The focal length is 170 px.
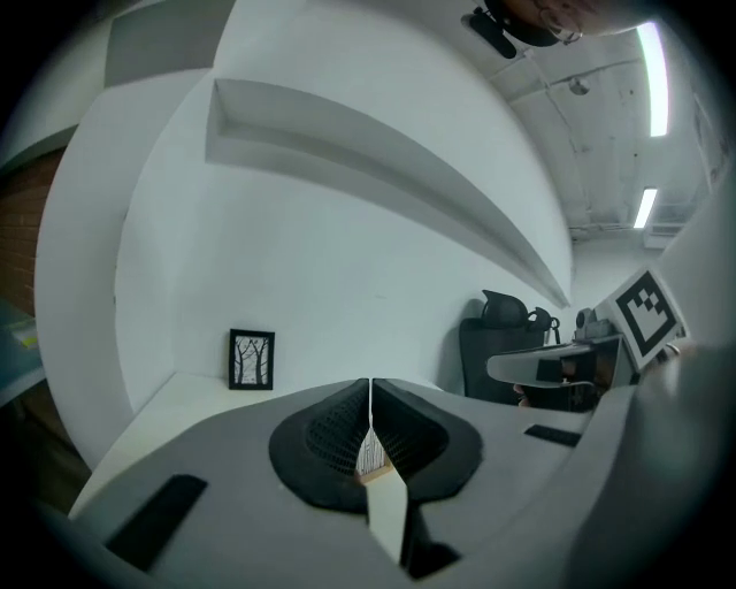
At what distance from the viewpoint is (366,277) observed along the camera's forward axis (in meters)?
0.522

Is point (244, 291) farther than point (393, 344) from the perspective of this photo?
No

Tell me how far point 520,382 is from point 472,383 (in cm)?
63.8

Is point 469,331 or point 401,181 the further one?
point 469,331

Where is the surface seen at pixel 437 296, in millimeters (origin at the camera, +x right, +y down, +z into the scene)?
(270, 5, 661)

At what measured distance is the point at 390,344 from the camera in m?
0.576

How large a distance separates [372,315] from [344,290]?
12.0 cm

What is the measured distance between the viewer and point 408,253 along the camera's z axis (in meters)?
0.584

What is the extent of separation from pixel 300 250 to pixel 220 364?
1.209ft

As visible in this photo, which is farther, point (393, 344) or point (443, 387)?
point (443, 387)

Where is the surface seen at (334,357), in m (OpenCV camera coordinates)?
(-0.103, 0.184, 0.492)

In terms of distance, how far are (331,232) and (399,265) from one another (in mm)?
243

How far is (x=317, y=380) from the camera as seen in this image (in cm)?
47.1

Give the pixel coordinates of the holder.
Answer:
[378,471]

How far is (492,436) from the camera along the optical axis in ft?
0.136

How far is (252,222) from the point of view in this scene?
14.58 inches

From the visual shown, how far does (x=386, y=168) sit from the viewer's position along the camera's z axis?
516mm

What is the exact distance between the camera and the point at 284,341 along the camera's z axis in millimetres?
428
